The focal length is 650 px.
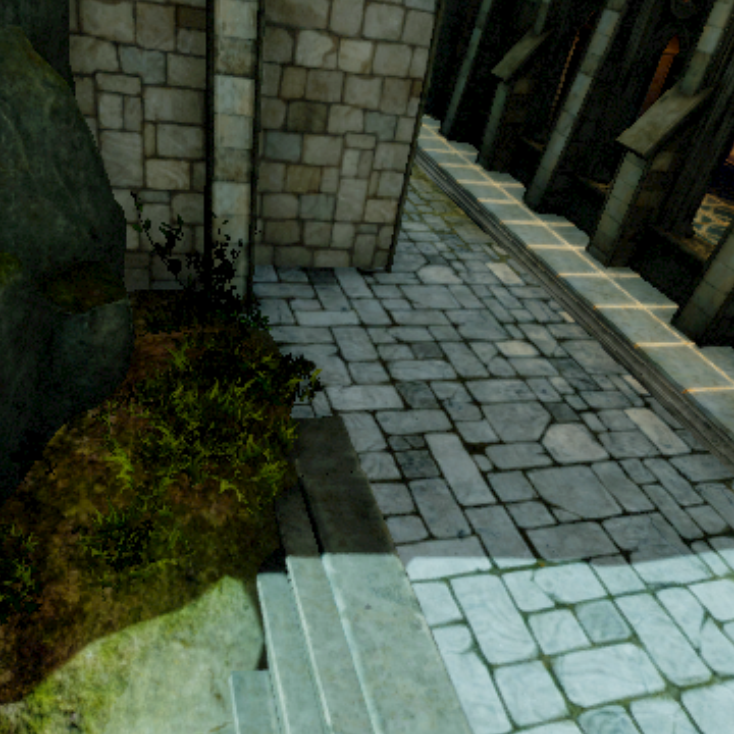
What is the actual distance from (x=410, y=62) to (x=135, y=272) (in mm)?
4761

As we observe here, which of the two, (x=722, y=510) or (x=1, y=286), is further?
(x=722, y=510)

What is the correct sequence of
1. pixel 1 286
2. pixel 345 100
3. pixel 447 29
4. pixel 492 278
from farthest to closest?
pixel 447 29 > pixel 492 278 > pixel 345 100 > pixel 1 286

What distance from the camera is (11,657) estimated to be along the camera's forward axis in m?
4.88

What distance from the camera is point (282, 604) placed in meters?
5.52

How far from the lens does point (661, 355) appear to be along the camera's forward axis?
9.43 metres

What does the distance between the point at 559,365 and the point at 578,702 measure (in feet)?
17.0

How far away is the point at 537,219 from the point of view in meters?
13.5

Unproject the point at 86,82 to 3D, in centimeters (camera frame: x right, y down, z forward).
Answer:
(-322, -323, 764)

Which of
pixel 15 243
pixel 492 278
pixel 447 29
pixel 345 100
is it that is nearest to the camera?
pixel 15 243

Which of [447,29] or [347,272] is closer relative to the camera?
[347,272]

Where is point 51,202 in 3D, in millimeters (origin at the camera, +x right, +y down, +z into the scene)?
(-2845, -1460, 5951)

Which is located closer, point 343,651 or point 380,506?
point 343,651

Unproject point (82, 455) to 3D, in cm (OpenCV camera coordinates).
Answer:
(-267, 85, 605)

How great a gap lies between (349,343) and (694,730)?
5.73 meters

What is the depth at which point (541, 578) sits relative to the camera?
5.95 m

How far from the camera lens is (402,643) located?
16.8ft

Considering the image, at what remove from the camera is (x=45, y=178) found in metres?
5.84

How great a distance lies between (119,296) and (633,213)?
8871mm

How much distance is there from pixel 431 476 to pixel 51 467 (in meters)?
3.71

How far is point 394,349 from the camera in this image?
29.2 feet

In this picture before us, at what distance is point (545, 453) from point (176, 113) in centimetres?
600

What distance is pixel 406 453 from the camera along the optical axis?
7120 mm
